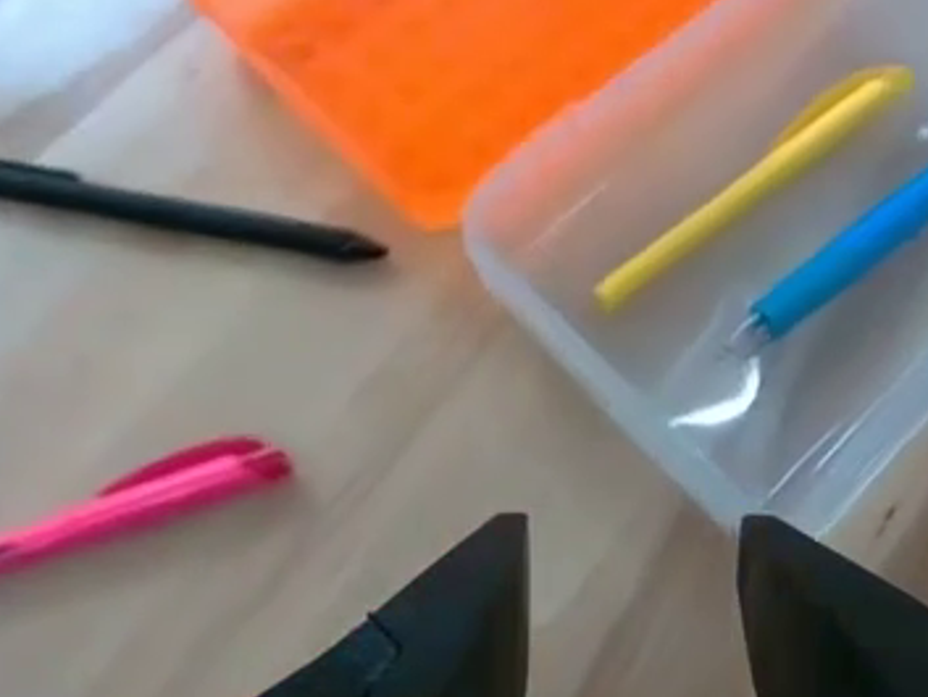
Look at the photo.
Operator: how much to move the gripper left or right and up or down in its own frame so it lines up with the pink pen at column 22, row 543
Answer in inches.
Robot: The sideways and vertical offset from the gripper's axis to the pink pen at column 22, row 543 is 6.2 in to the left and 2.2 in down.
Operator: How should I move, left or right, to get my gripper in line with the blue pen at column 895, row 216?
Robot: The answer is right.
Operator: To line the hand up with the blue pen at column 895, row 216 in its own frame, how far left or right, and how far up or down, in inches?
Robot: Move 3.7 in to the right and 0.8 in up.
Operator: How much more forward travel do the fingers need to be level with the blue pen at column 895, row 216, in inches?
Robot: It's 7.2 in.
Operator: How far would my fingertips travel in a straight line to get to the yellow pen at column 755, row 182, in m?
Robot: 0.201 m, roughly.
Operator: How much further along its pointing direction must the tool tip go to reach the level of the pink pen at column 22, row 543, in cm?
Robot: That'd be 10.4 cm.
